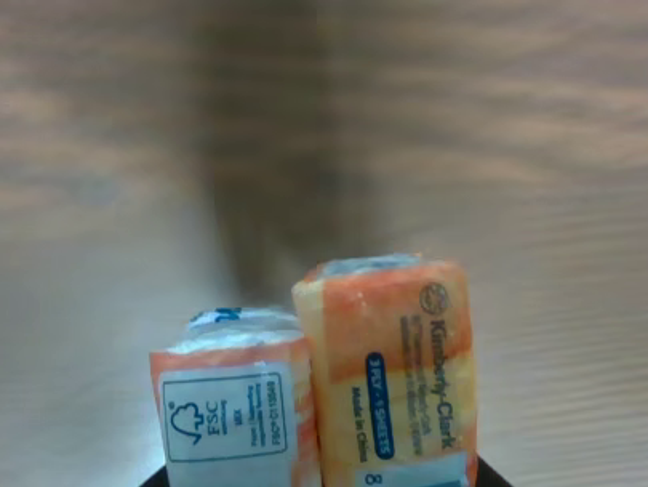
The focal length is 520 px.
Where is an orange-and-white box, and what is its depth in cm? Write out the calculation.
Location: (232, 393)
Endpoints: (165, 452), (315, 438)
Size in the image = √((315 - 165)² + (452 - 438)²) = 151 px
Actual size ≈ 2.1 cm
Depth = focal length × actual size / size in the image = 520 × 2.1 / 151 = 7.2 cm
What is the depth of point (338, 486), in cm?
7.3
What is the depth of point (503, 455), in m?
0.22
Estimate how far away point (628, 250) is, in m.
0.21
